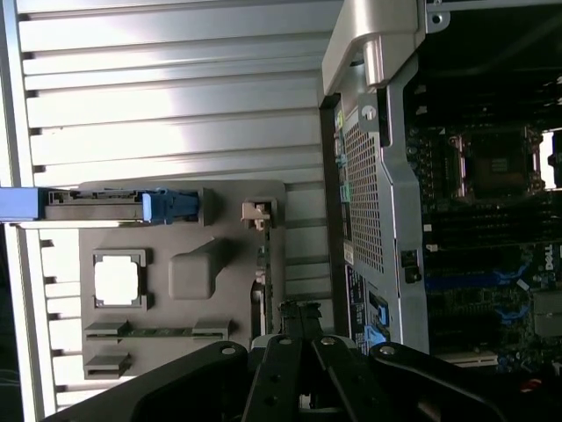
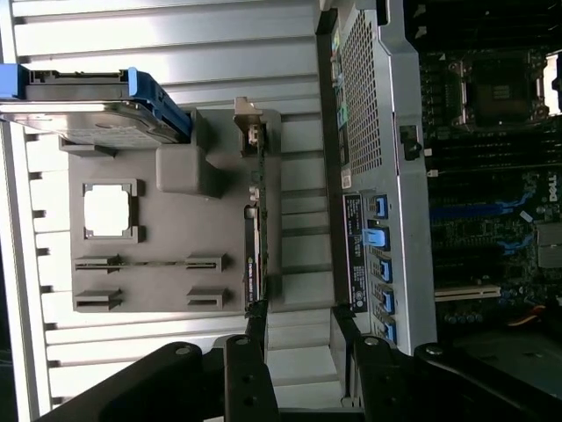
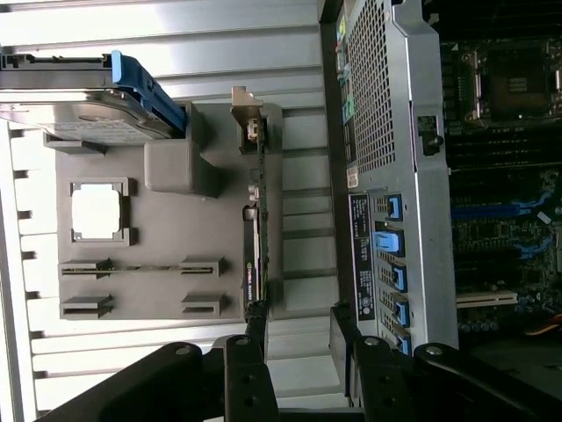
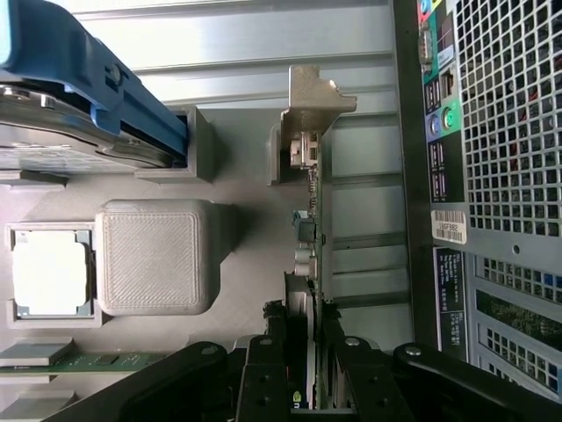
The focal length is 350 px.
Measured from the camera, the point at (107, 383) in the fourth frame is 22.4 cm away.
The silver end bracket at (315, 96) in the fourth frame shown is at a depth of 11.0 cm.
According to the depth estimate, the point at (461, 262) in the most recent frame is 21.3 cm from the camera.
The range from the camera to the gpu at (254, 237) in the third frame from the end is 28.3 cm.
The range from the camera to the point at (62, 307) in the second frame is 36.5 cm.
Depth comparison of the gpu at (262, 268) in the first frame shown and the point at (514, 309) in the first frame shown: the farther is the point at (514, 309) in the first frame shown.
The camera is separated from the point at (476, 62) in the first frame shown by 32.4 cm.
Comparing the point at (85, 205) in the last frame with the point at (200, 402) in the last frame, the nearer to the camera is the point at (200, 402) in the last frame.
